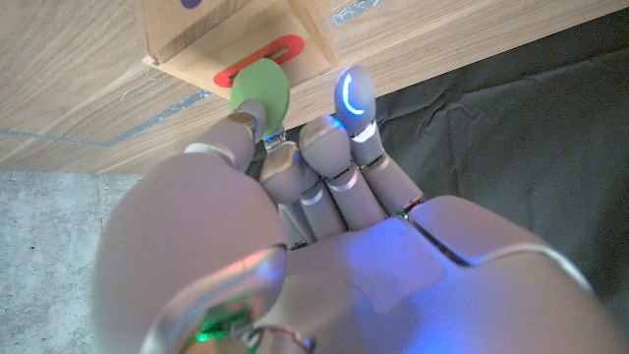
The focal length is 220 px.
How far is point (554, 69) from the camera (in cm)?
37.2
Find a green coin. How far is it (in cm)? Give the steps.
Position in the image: (260, 82)
Endpoints: (237, 74), (287, 110)
Size in the image = √((287 - 237)² + (110 - 74)²) = 62 px
Actual size ≈ 3.6 cm
Depth = focal length × actual size / size in the image = 220 × 3.6 / 62 = 12.8 cm
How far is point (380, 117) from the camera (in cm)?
47.4
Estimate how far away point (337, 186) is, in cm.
9.3
